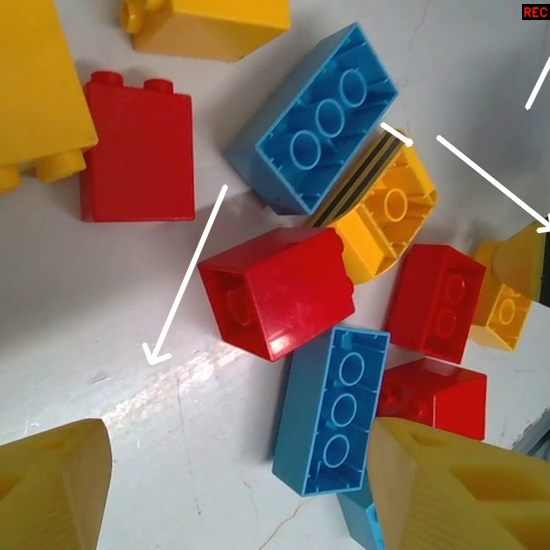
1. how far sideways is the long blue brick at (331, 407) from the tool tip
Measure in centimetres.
Probably 3.6 cm right.
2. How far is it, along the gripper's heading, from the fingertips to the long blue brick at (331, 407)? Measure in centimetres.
Estimated 6.1 cm.
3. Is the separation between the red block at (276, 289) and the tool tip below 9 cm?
yep
